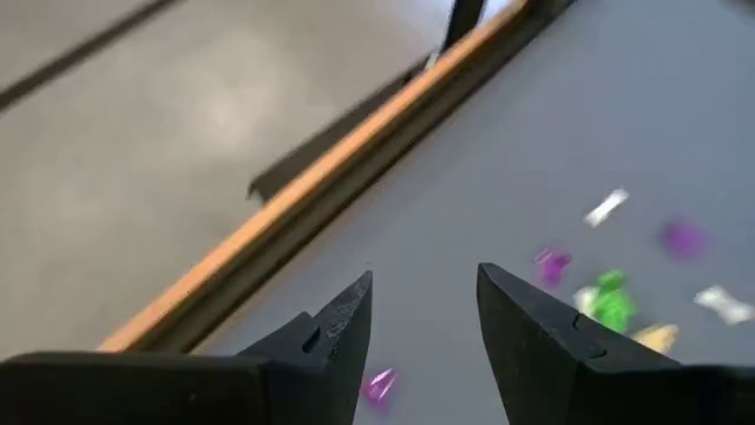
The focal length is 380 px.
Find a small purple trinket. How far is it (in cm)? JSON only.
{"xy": [375, 387], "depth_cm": 20.3}
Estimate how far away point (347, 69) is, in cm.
120.5
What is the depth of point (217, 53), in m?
1.202
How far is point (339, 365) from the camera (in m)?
0.065
